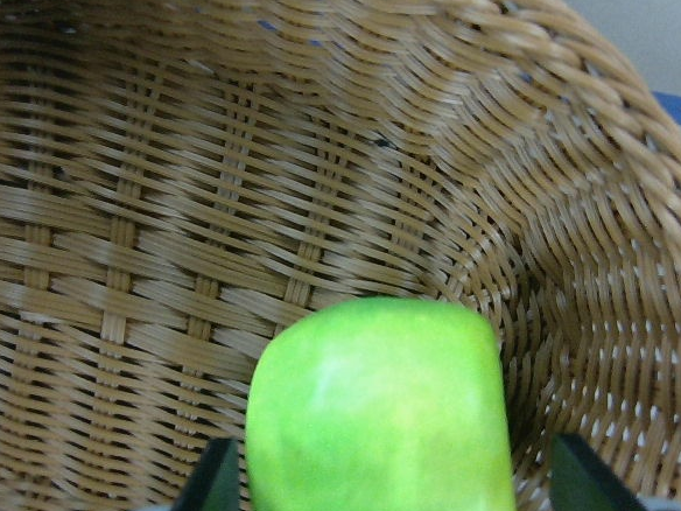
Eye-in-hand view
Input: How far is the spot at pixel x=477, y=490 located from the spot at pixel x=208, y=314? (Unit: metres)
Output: about 0.111 metres
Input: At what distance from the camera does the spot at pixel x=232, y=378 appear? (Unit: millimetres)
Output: about 203 millimetres
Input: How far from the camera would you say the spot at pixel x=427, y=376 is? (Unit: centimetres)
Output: about 13.8 centimetres
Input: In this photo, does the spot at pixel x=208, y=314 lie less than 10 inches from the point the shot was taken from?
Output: yes
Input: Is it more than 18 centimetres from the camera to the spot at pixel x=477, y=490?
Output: no
